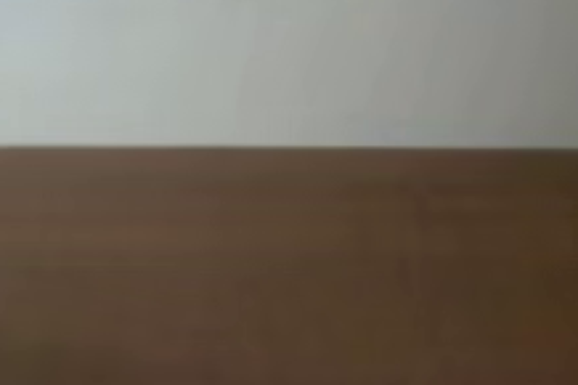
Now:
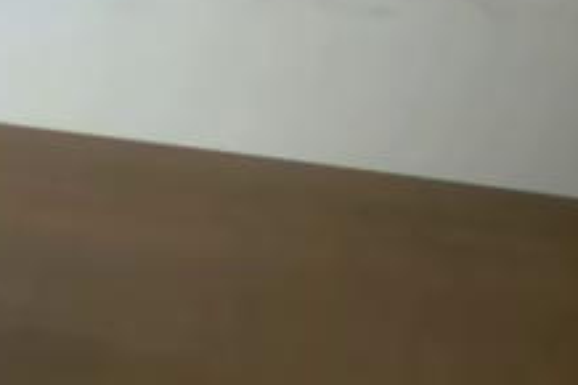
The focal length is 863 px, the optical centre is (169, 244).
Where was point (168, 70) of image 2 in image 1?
[157, 73]
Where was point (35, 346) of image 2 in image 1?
[52, 363]
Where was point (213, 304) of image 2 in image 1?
[225, 300]
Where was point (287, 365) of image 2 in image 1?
[304, 353]
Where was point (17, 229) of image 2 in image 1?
[23, 250]
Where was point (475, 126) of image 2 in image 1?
[471, 90]
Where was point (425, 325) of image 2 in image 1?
[440, 296]
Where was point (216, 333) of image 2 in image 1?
[230, 329]
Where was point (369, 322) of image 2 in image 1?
[383, 300]
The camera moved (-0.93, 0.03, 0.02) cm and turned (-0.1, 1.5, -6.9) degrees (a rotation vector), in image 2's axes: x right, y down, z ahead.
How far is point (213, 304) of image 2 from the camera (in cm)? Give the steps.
Match in image 1: (225, 300)
Lens distortion: small
Without the rotation = (225, 300) rotated by (0.1, -1.5, 6.9) degrees = (195, 303)
Shift in x = 195 - 213 = -18 px
Pixels from centre = 195 - 169 = 26 px
Depth = (focal length * move right - pixels from centre * move ahead) / shift = (863 * (-0.93) - 26 * 0.02) / (-18) = (-802.59 - 0.52) / (-18) = -803.11 / (-18) = 44.6 cm
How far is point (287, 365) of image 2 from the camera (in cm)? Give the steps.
Match in image 1: (304, 353)
Lens distortion: small
Without the rotation = (304, 353) rotated by (0.1, -1.5, 6.9) degrees = (267, 365)
Shift in x = 267 - 287 = -20 px
Pixels from centre = 267 - 169 = 98 px
Depth = (focal length * move right - pixels from centre * move ahead) / shift = (863 * (-0.93) - 98 * 0.02) / (-20) = (-802.59 - 1.96) / (-20) = -804.55 / (-20) = 40.2 cm
